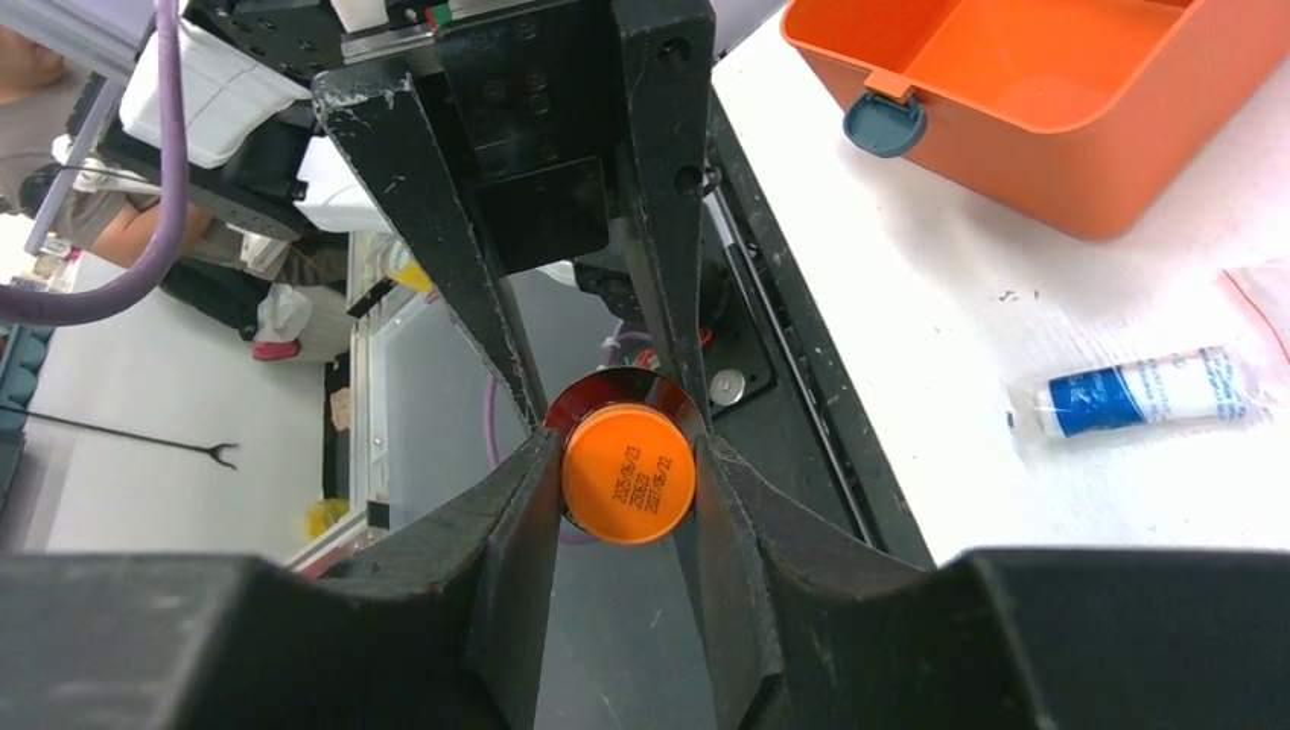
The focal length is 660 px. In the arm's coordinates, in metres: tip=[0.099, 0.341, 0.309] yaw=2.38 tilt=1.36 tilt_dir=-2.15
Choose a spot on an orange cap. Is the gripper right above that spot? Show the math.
Orange cap: pixel (629, 460)
Where the gripper would land: (626, 444)
Gap right in the image ≈ 0.007 m
Gap up in the image ≈ -0.006 m
Image right, in the arm's axes = (cos(yaw), sin(yaw)) = (cos(2.38), sin(2.38)) = (-0.724, 0.690)
Image up, in the arm's axes = (-sin(yaw), cos(yaw)) = (-0.690, -0.724)
Move = gap right × image right + gap up × image up = 0.007 × (-0.724, 0.690) + (-0.006) × (-0.690, -0.724) = (-0.001, 0.009) m
New position = tip + move = (0.099, 0.341) + (-0.001, 0.009) = (0.098, 0.350) m
Length of the move = √((-0.001)² + 0.009²) = 0.009 m
Lined up (within 0.02 m)? 0.009 < 0.02, so yes
